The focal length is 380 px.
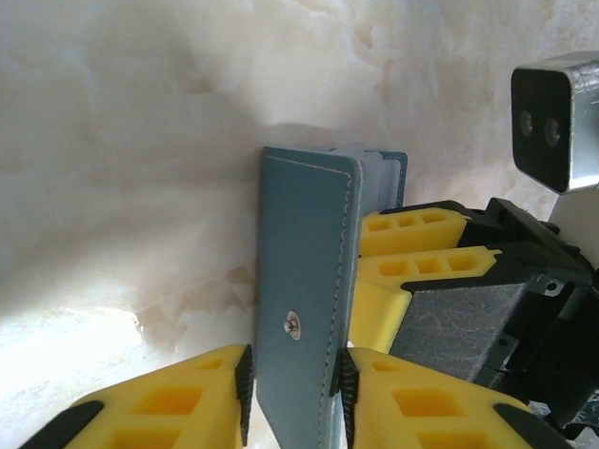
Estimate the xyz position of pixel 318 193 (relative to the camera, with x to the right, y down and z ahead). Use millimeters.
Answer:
(5, -9, 105)

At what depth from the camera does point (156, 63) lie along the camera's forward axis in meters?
0.11

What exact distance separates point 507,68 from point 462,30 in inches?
3.32

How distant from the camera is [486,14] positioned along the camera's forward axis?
23.8 cm

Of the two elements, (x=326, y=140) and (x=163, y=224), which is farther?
(x=326, y=140)

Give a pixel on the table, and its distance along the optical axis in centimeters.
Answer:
(102, 186), 10.3 centimeters

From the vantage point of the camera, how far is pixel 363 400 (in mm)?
70

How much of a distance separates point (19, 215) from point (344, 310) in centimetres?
8.5

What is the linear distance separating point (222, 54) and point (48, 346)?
101 mm

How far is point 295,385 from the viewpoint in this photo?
0.12m

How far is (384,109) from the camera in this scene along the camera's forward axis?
0.613ft

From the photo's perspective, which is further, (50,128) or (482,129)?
(482,129)

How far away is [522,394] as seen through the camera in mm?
137

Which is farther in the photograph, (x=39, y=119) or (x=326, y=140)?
(x=326, y=140)

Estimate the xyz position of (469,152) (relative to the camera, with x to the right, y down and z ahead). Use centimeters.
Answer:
(12.3, -5.2, 27.1)

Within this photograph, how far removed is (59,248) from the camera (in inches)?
3.91

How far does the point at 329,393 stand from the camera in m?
0.10

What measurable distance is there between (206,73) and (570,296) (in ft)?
0.45
